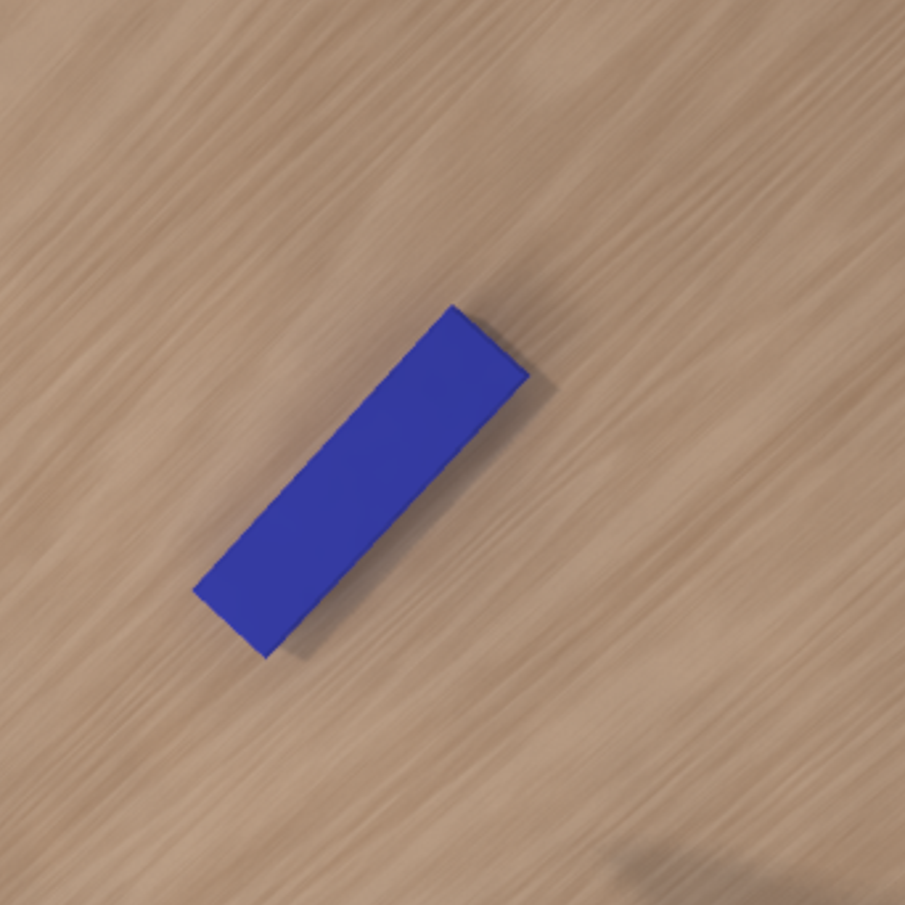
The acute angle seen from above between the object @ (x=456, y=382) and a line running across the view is 47°.
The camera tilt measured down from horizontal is 87°.
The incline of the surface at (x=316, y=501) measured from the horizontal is 0°.
